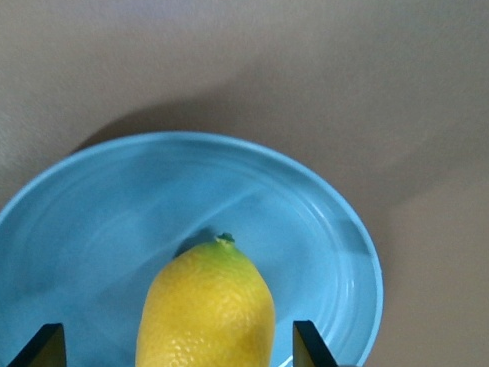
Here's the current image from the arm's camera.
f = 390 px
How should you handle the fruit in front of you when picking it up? Close the gripper gently around its sides so that the skin isn't bruised or squashed.
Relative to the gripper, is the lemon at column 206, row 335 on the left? no
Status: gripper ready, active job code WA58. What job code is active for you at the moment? The active job code is WA58.
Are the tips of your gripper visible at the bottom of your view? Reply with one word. Yes
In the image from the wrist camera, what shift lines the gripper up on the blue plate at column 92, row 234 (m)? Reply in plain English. 0.05 metres left and 0.03 metres up to line up with the blue plate at column 92, row 234.
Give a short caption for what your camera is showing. Lemon on a blue plate
